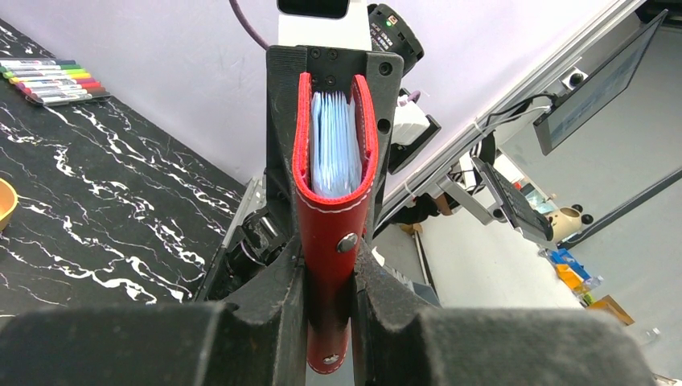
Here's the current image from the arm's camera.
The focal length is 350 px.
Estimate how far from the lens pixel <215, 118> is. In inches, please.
30.1 inches.

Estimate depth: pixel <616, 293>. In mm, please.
2202 millimeters.

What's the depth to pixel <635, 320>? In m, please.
2.048 meters.

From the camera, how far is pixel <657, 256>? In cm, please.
216.4 centimeters.

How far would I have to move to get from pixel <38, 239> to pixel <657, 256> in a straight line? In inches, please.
117.4 inches.

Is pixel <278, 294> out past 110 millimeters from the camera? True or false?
False.

